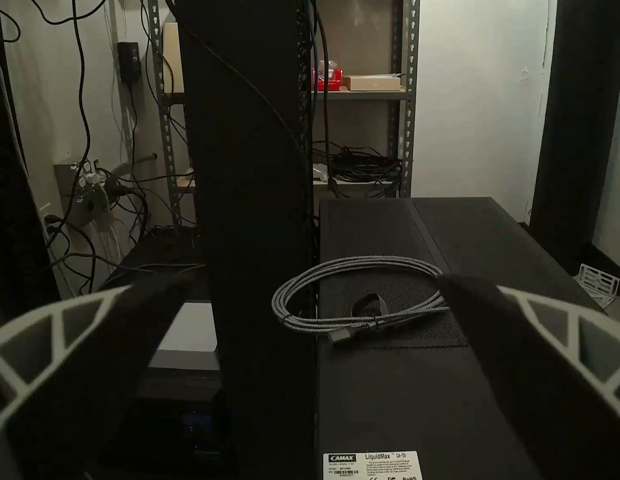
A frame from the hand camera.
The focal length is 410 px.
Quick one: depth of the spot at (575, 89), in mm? Roughly 1391 millimeters.
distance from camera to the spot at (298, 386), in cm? Roughly 67.0 centimeters.
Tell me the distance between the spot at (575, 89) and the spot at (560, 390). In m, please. Roughly 1.737 meters.
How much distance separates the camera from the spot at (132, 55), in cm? Roughly 158.3 centimeters.
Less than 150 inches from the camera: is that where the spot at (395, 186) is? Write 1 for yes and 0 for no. 1
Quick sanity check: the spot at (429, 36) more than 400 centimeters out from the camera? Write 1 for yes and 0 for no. 0
